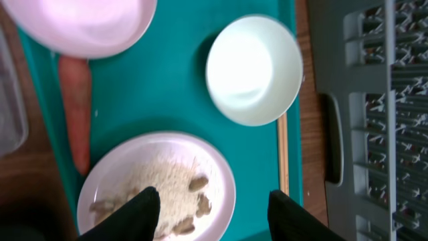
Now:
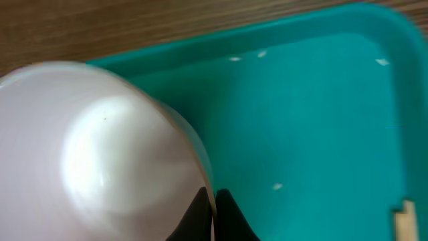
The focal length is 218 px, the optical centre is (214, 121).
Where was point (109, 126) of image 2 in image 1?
out of view
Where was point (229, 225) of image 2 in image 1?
on the gripper
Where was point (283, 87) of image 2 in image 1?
out of view
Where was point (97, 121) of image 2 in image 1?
out of view
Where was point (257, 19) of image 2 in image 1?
out of view
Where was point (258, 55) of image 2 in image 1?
out of view
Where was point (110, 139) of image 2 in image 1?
out of view
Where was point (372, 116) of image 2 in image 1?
[266, 11]
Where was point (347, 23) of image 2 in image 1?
out of view
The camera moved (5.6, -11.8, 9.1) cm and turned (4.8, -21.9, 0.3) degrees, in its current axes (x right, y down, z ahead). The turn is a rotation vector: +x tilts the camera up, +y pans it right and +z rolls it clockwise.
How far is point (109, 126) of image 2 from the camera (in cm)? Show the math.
In image 1: out of view, so can't triangulate
Depth ≈ 13.9 cm
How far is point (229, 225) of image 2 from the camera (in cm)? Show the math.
In image 1: it moves with the camera, so can't triangulate
Depth ≈ 6.2 cm
